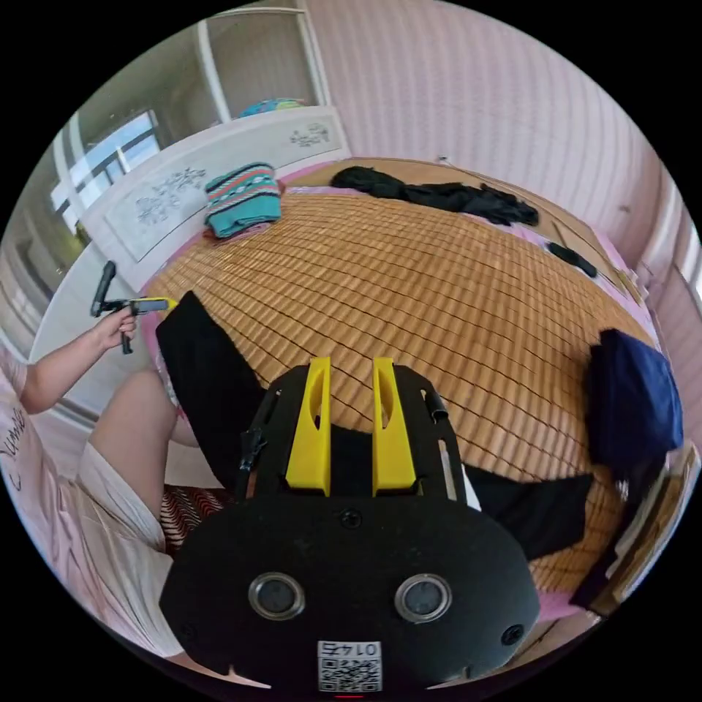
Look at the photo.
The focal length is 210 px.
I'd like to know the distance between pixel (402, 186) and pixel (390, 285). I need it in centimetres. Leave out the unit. 50.2
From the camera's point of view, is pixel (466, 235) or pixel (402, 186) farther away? pixel (402, 186)
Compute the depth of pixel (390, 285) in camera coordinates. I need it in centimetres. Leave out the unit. 33.4
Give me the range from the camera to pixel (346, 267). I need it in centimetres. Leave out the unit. 37.0
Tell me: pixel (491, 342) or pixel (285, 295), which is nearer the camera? pixel (491, 342)
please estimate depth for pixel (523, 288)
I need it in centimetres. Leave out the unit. 30.7
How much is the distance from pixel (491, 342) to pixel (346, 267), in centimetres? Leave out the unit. 28.3
